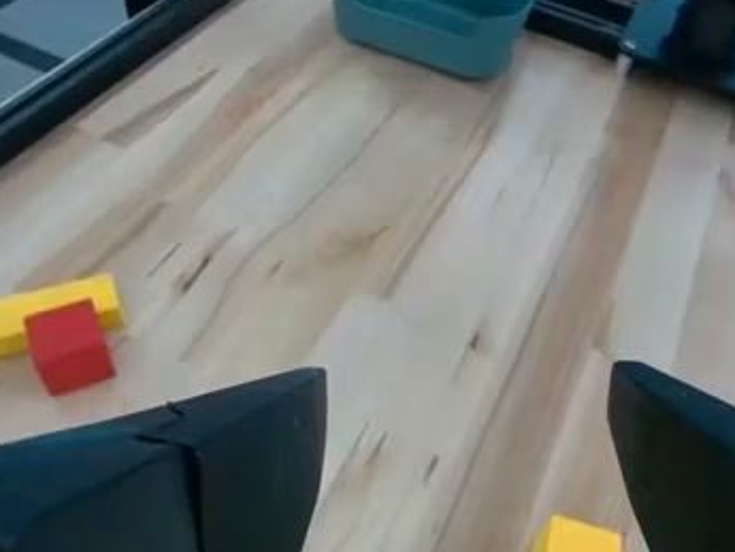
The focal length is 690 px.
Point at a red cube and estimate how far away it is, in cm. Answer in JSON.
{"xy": [71, 356], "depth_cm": 31.1}
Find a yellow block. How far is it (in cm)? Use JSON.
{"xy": [578, 548], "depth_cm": 27.9}
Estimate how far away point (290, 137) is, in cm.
46.2
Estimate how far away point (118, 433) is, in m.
0.068
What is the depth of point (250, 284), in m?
0.381
